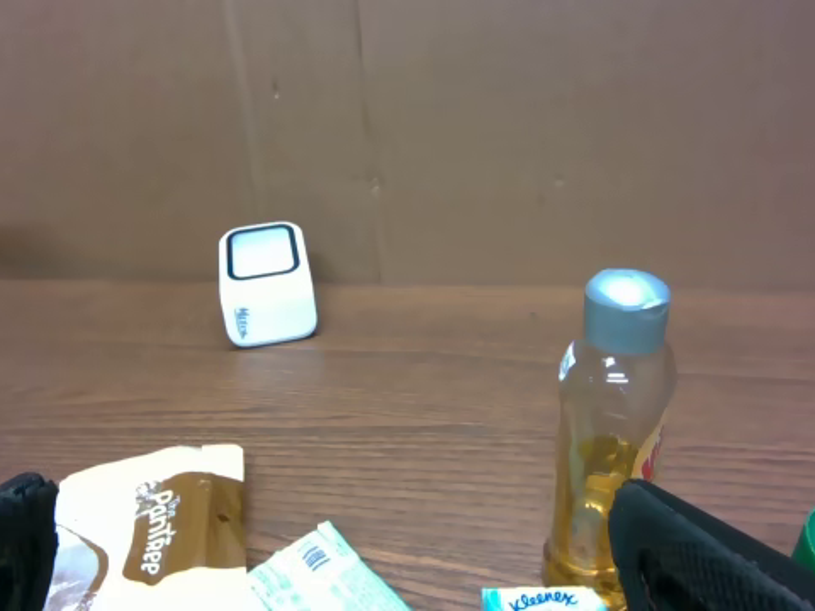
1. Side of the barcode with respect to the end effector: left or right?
left
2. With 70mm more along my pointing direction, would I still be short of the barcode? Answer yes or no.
Yes
